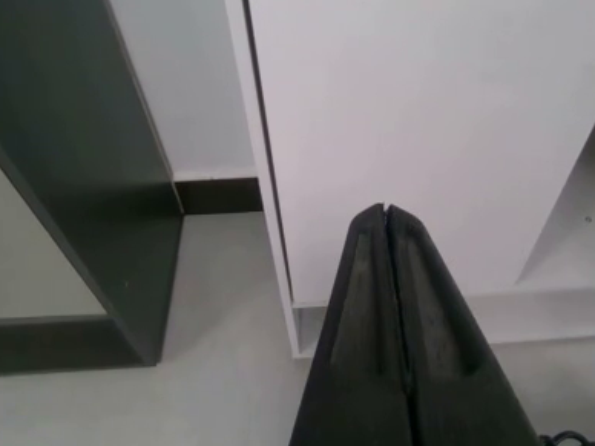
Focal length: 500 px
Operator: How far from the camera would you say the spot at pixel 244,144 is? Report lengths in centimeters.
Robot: The depth is 69.7 cm.
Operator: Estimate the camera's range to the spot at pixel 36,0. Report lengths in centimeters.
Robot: The spot at pixel 36,0 sits about 41.6 cm away.
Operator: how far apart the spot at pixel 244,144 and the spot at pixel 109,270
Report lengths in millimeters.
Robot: Somewhere around 262 mm.
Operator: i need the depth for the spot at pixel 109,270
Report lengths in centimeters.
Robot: About 52.1 cm.
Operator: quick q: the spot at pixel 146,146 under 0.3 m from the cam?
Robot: no
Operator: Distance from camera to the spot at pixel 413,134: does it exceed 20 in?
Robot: no
